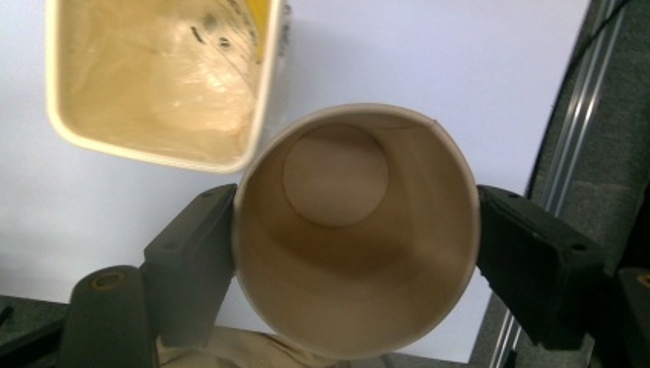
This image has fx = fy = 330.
camera-to-point x=269, y=227 distance: 12 centimeters.
the cup near x=334, y=175 depth estimate: 17 centimeters.
the bin near x=69, y=134 or point x=134, y=325 farther away: The bin near x=69, y=134.
point x=430, y=350 camera range: 48 centimeters.
3D distance between the cup near x=334, y=175 and point x=134, y=325: 12 centimeters.
